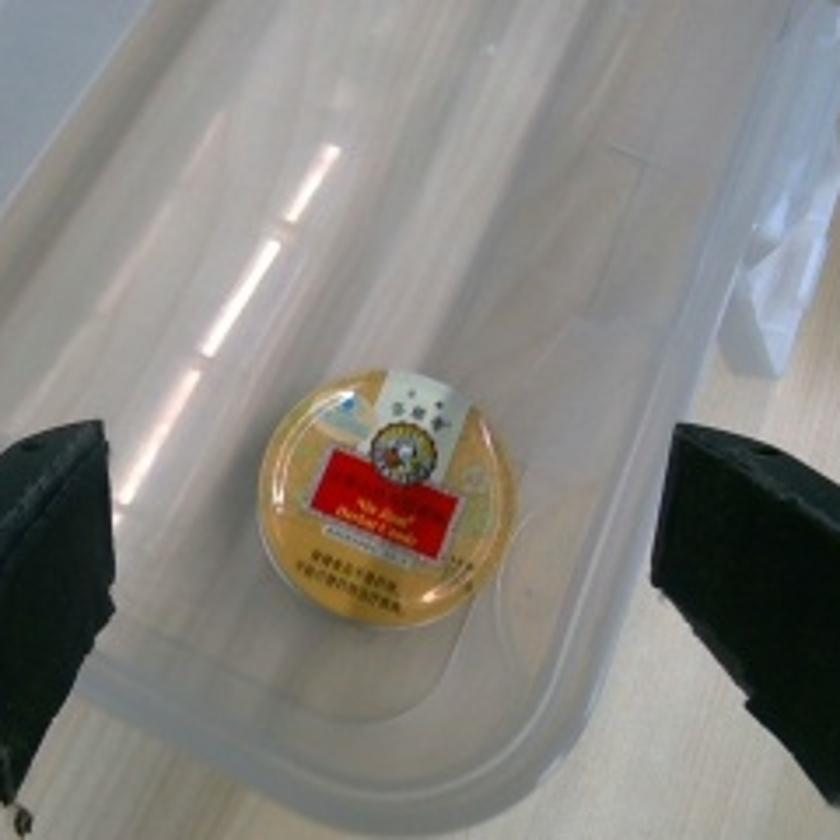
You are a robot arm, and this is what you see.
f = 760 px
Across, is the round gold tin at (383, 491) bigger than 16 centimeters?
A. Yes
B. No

B. No

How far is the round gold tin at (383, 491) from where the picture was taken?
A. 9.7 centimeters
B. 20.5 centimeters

B. 20.5 centimeters

